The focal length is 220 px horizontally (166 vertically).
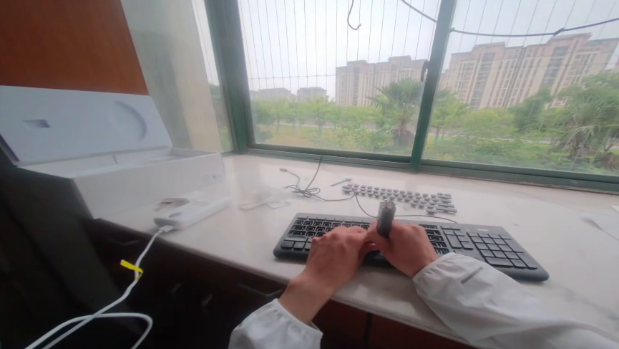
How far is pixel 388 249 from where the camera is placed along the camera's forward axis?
304 mm

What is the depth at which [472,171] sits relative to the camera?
2.543 ft

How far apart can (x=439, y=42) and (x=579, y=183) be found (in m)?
0.802

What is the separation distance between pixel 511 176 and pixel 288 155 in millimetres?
932

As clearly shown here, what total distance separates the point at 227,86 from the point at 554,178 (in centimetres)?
148.5

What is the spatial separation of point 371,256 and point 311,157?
728mm

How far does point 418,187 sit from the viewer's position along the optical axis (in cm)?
67.4

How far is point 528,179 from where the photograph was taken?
2.312 feet

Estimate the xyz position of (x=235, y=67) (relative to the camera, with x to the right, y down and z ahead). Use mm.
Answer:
(-335, -658, 1121)

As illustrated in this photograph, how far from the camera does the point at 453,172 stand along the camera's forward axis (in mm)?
798

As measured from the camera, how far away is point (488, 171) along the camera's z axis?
0.757 m

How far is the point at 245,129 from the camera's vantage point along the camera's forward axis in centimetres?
130.0

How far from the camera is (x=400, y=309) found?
0.832 ft

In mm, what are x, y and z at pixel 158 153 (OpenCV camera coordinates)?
(-510, -96, 864)

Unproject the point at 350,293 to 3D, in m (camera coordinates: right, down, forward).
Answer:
(0.056, 0.209, 0.286)

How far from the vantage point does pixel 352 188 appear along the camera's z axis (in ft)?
2.265
